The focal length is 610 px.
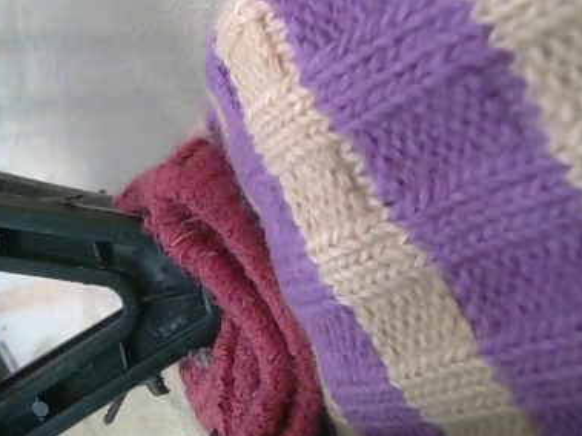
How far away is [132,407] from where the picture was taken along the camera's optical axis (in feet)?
0.578

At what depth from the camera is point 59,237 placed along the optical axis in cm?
8.5

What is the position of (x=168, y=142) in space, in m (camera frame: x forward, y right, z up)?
(0.123, -0.025, 0.015)

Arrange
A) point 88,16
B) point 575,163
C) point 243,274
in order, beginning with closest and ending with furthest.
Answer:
1. point 575,163
2. point 243,274
3. point 88,16

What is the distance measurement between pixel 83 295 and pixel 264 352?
149 millimetres

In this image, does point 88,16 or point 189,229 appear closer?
point 189,229

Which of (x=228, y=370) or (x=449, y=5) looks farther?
(x=228, y=370)

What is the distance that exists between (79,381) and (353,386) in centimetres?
4.8

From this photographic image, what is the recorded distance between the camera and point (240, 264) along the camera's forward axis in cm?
7.5

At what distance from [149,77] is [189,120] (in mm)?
20

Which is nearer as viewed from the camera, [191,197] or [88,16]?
[191,197]

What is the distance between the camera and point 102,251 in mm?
87

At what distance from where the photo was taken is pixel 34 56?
0.206 metres

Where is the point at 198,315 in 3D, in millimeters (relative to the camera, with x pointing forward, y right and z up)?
(88, -14, -14)

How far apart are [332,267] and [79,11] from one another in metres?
0.132

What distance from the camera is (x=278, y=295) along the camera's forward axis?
0.071 metres

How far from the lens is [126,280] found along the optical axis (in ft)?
0.288

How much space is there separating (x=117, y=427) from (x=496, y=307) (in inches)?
6.99

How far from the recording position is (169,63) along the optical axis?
11.7 centimetres

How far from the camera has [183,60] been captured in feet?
0.369

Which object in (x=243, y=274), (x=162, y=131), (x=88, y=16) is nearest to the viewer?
(x=243, y=274)

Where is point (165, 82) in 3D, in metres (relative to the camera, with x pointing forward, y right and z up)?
(0.120, -0.025, 0.027)

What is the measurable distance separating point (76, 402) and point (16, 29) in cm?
18.1
